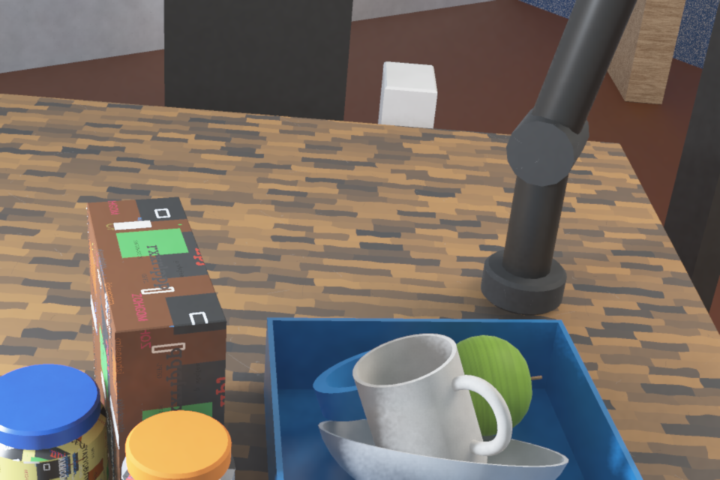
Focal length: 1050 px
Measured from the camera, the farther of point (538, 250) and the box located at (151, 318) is point (538, 250).
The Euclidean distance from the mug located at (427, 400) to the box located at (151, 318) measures 20 centimeters.
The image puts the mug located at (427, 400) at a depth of 72 centimeters.
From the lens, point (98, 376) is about 80 centimeters away.
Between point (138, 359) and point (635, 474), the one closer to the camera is point (138, 359).
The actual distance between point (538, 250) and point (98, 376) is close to 47 centimeters.
